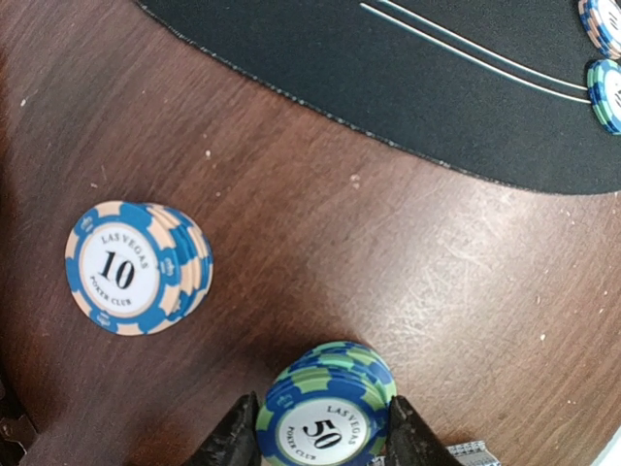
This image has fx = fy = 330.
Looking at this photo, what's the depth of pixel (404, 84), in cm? 10.2cm
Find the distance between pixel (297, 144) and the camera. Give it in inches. 4.1in
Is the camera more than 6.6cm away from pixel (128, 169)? yes
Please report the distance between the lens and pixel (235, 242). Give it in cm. 10.5cm
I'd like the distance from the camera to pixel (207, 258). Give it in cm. 9.8cm
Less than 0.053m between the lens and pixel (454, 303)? no
